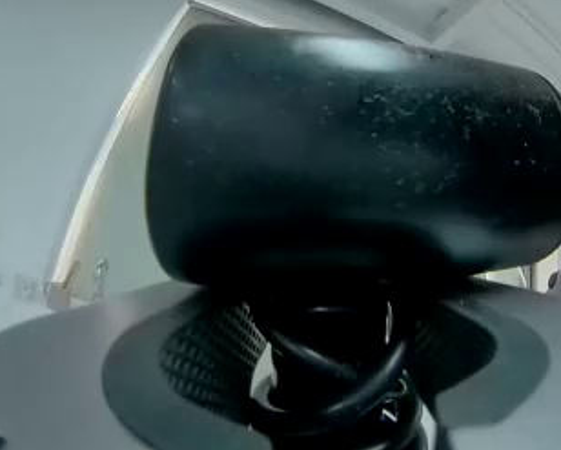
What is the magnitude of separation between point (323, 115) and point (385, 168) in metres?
0.021

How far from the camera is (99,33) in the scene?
1.161 metres

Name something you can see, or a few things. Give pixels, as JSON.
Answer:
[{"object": "cord", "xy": [334, 418]}]

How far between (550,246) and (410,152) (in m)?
0.072

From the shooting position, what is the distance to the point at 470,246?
0.076 meters

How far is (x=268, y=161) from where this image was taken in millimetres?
66

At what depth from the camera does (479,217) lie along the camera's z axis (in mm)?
69

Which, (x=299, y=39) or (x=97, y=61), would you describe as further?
(x=97, y=61)

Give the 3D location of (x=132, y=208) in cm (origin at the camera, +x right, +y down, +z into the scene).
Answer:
(-74.3, -4.9, 136.4)

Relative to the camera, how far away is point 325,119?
64 millimetres

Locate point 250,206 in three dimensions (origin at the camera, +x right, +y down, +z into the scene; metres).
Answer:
(-0.008, -0.004, 0.072)

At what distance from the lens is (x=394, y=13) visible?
147.8cm

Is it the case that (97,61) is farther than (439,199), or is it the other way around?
(97,61)

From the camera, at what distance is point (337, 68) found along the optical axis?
64 mm

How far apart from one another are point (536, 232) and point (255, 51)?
107 millimetres

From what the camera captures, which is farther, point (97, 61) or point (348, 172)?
point (97, 61)

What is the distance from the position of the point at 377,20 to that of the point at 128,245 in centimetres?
205.9

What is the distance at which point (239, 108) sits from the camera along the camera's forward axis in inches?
2.53
